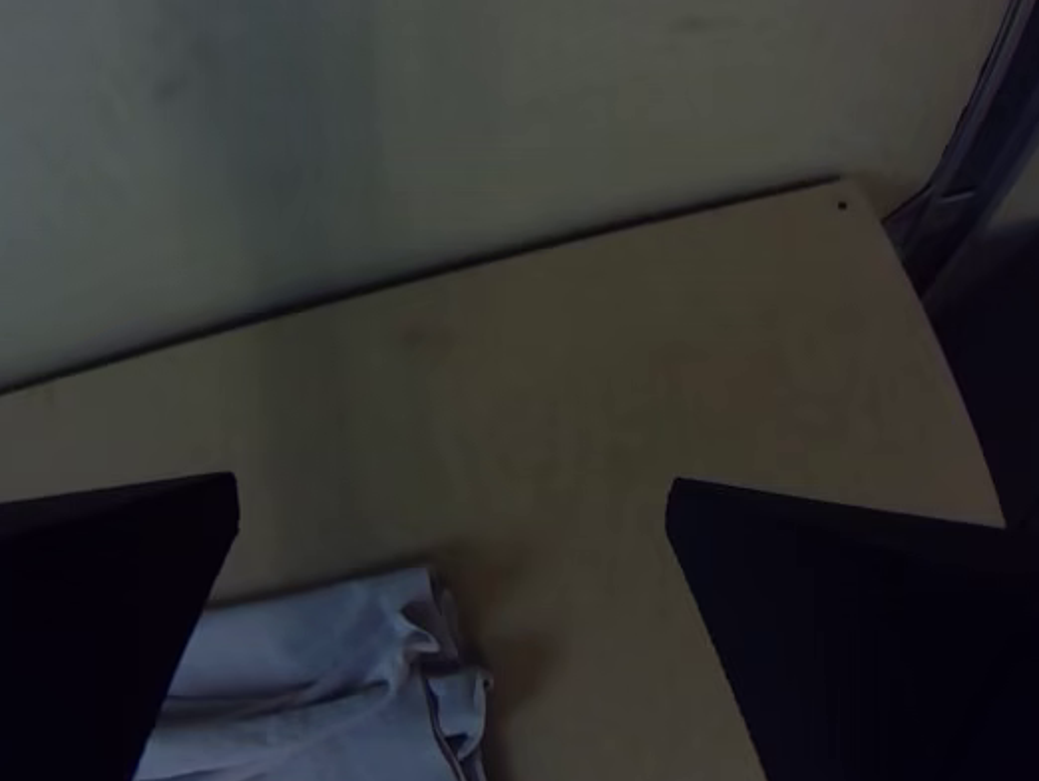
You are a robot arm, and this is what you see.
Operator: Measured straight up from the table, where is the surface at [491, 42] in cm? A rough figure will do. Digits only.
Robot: 15
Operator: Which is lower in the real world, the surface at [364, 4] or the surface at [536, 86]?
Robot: surface at [536, 86]
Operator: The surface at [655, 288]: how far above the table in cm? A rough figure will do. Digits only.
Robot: 0
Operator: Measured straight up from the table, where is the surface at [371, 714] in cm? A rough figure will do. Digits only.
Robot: 2
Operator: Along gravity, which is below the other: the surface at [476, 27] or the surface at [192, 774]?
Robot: surface at [192, 774]
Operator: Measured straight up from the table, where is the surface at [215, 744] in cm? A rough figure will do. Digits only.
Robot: 3
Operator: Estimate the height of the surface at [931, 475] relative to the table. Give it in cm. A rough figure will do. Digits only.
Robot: 0
